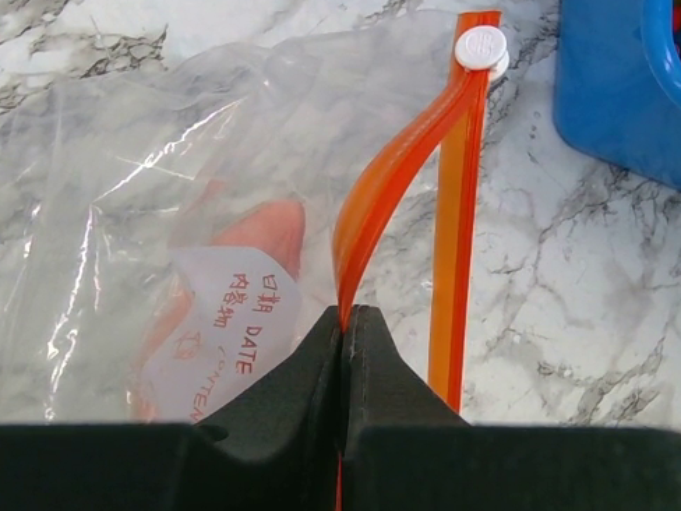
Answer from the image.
1. Of the spot at column 536, row 275 and the spot at column 74, row 183, is the latter farther from the camera? (yes/no)
no
2. Estimate the distance from the camera to the spot at column 508, row 94. (Unit: cm)
43.1 centimeters
3. Figure out the depth difference between the spot at column 191, row 214 and the closer spot at column 385, row 344
(Unit: cm)
21.9 centimeters
4. which is nearer, the spot at column 604, row 214 or the spot at column 11, row 348
the spot at column 11, row 348
5. I need the actual distance from the spot at column 508, row 94 to the spot at column 536, row 275, not the on-screen one. (Unit: cm)
13.4 centimeters
6. Find the real distance, not the image one, between the spot at column 11, row 348 and the spot at column 74, row 183. (Unit: cm)
8.5 centimeters
